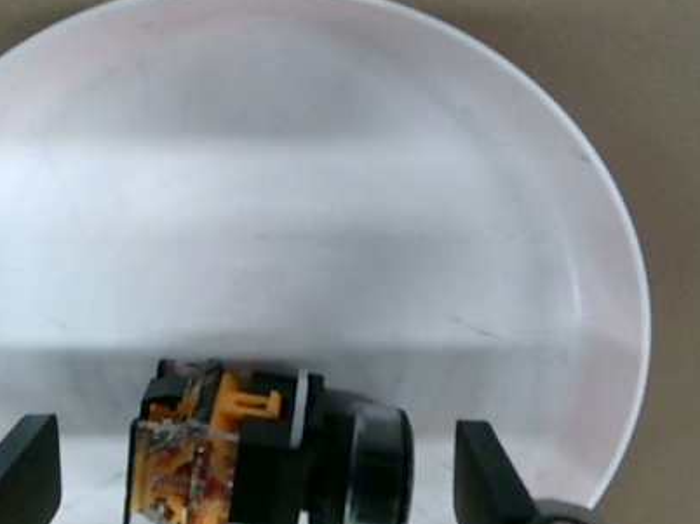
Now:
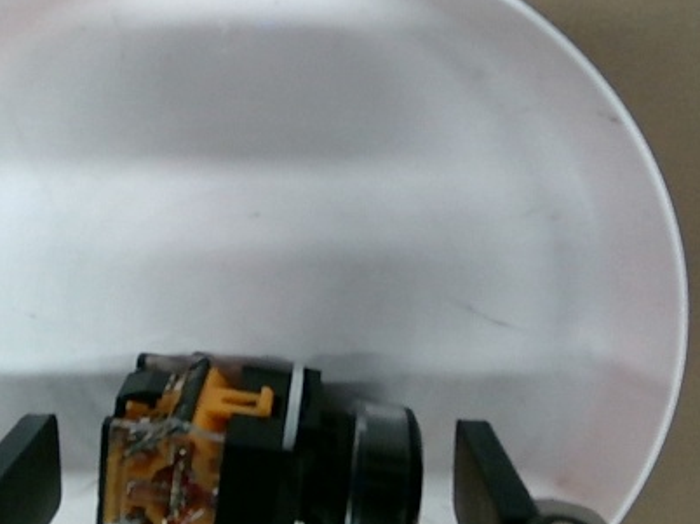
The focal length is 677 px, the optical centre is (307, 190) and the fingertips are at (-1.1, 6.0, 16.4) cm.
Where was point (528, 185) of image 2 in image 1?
[509, 210]
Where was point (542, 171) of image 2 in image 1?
[522, 198]
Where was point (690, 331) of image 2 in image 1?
[653, 331]
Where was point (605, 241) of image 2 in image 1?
[578, 260]
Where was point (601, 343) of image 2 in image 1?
[575, 348]
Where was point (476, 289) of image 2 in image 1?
[462, 303]
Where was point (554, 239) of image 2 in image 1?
[533, 260]
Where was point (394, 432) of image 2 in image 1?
[389, 431]
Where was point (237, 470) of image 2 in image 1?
[250, 466]
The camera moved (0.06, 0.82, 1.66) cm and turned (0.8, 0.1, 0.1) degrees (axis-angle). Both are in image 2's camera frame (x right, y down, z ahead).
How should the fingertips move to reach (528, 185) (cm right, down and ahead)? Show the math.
Match in image 1: (509, 210)
Lens distortion: small
Corrected for the turn = (509, 210) rotated by (-0.8, -0.1, -0.1) degrees = (508, 219)
Disparity in y = 219 - 185 = 34 px
Pixels from centre = 219 - 190 = 29 px
Depth = (focal length * move down - pixels from centre * move ahead) / disparity = (677 * 0.82 - 29 * 1.66) / 34 = (555.14 - 48.14) / 34 = 507 / 34 = 14.9 cm
Right of the camera = (x - centre x) * depth / focal length = (528 - 307) * 14.9 / 677 = 4.9 cm
Down from the camera = (y - centre y) * depth / focal length = (185 - 190) * 14.9 / 677 = -0.1 cm
From the fingertips = (right, down, depth) - fingertips = (4.9, -0.1, 14.9) - (-1.1, 6.0, 16.4) = (6.0, -6.1, -1.5) cm
Would the fingertips close on that exact spot? no
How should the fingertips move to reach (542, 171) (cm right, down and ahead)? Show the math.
Match in image 1: (522, 198)
Lens distortion: small
Corrected for the turn = (522, 198) rotated by (-0.8, -0.1, -0.1) degrees = (521, 207)
Disparity in y = 207 - 171 = 36 px
Pixels from centre = 207 - 190 = 17 px
Depth = (focal length * move down - pixels from centre * move ahead) / disparity = (677 * 0.82 - 17 * 1.66) / 36 = (555.14 - 28.22) / 36 = 526.92 / 36 = 14.6 cm
Right of the camera = (x - centre x) * depth / focal length = (542 - 307) * 14.6 / 677 = 5.1 cm
Down from the camera = (y - centre y) * depth / focal length = (171 - 190) * 14.6 / 677 = -0.4 cm
From the fingertips = (right, down, depth) - fingertips = (5.1, -0.4, 14.6) - (-1.1, 6.0, 16.4) = (6.2, -6.4, -1.8) cm
Would the fingertips close on that exact spot? no
